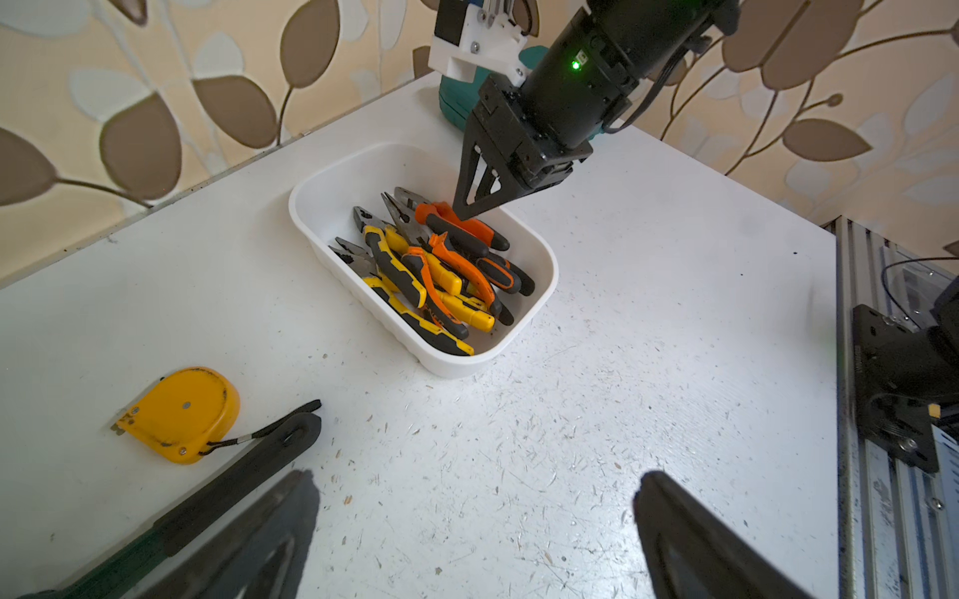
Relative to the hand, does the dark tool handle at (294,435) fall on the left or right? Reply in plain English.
To reach the dark tool handle at (294,435), the hand has to go left.
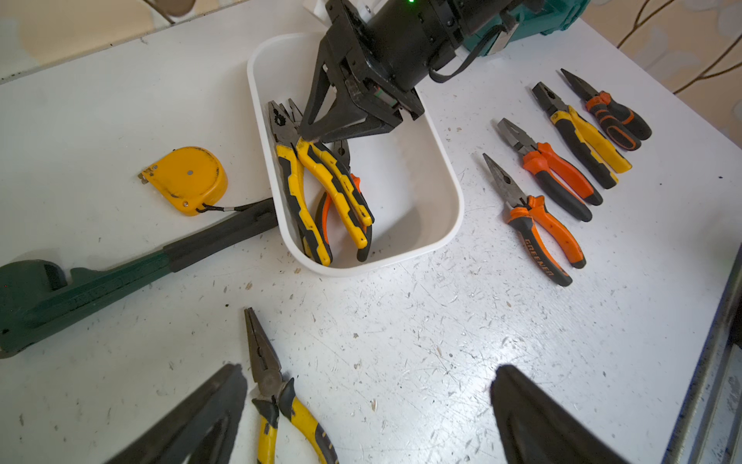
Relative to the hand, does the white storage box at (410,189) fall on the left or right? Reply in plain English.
To reach the white storage box at (410,189), the hand has to go right.
